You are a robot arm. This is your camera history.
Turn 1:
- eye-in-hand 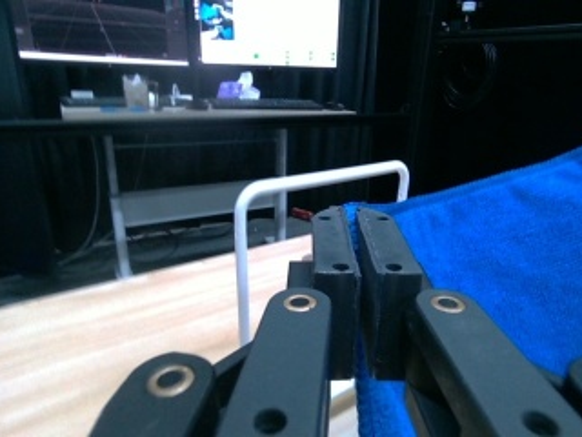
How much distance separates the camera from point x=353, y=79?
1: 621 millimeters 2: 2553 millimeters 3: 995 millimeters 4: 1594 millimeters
2
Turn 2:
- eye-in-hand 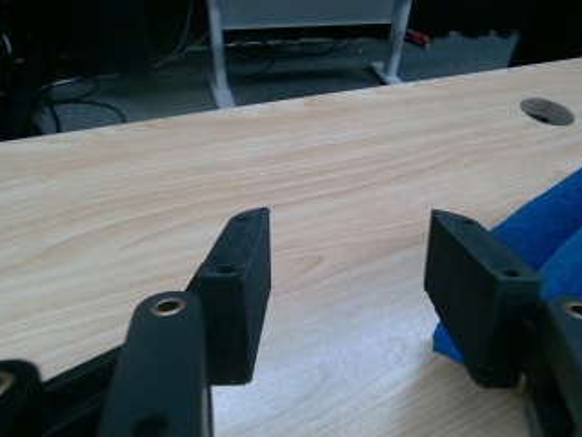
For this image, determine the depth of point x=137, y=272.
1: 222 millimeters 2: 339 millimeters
1
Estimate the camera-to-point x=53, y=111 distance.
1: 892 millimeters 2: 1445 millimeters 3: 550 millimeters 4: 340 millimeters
2
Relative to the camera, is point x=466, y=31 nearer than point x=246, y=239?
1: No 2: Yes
1
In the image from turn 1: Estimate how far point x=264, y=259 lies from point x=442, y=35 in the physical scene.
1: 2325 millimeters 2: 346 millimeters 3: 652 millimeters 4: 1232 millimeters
4
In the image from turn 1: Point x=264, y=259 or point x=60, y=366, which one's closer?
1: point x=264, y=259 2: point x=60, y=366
2
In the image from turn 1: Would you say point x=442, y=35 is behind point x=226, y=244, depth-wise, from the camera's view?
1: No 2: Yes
1
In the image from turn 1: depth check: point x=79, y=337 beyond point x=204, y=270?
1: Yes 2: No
2
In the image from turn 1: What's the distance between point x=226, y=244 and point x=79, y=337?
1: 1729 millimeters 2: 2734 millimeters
1
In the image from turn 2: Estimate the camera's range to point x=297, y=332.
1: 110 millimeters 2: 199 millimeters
2
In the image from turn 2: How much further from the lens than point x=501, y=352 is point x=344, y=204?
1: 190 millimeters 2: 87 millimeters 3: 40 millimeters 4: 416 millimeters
1
